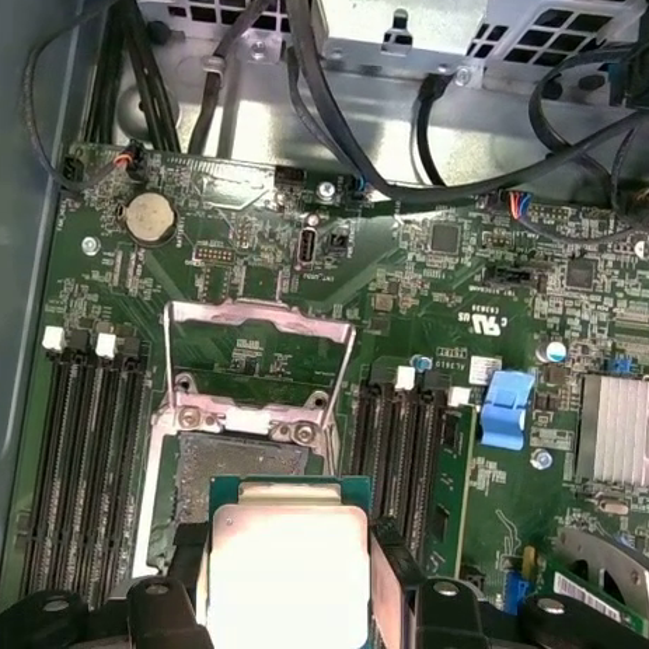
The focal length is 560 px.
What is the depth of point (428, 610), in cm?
9.8
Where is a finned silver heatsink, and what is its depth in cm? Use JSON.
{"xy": [644, 428], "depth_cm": 21.5}
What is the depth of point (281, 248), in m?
0.23
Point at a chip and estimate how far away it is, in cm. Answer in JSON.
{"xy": [445, 234], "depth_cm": 23.2}
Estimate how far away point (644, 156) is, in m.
0.23
